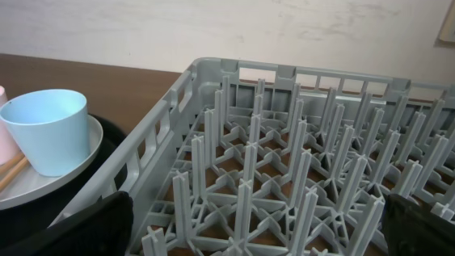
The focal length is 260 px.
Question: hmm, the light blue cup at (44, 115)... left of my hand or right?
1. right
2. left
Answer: 2

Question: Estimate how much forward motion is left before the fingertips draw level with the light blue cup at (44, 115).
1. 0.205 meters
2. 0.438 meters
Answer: 1

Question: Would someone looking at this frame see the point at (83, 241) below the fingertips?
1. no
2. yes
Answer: 2

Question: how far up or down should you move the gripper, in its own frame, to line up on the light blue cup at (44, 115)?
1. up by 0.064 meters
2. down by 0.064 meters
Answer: 2

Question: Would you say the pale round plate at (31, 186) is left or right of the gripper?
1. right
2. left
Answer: 2

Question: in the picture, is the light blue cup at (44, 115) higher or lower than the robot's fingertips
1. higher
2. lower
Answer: 1

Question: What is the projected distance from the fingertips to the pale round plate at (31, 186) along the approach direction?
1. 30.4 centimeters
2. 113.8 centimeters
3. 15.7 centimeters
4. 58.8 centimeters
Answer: 3

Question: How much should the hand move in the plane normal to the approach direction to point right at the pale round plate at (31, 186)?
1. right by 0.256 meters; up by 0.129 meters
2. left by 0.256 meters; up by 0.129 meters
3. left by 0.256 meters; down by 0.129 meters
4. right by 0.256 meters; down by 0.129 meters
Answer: 3

